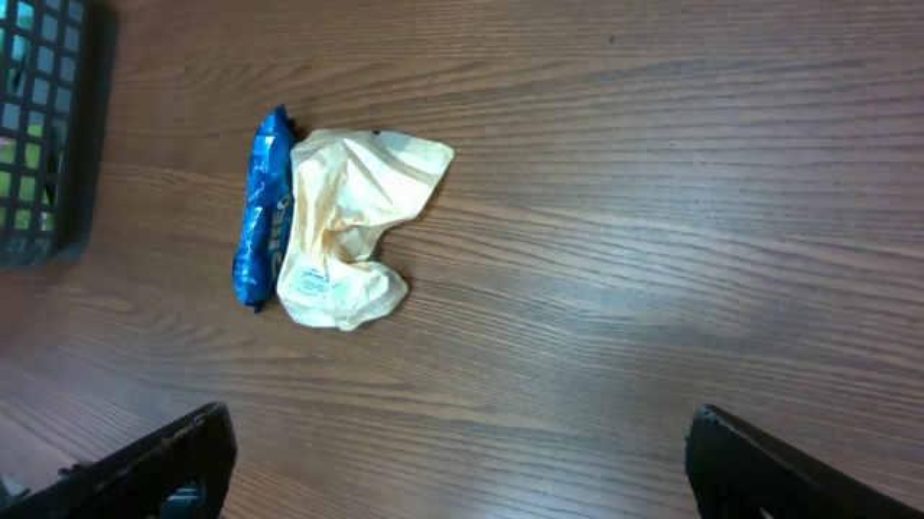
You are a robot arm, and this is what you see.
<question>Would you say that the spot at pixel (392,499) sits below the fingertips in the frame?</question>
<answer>Yes.</answer>
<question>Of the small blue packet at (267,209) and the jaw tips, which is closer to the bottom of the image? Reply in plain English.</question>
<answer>The jaw tips are closer to the bottom edge than the small blue packet at (267,209).</answer>
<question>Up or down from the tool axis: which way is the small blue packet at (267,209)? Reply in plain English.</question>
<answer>To aim directly at the small blue packet at (267,209), the end effector must shift, in its own frame, down.</answer>
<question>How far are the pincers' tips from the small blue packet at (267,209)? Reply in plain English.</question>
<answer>The small blue packet at (267,209) sits 386 mm from the gripper's fingertips.</answer>
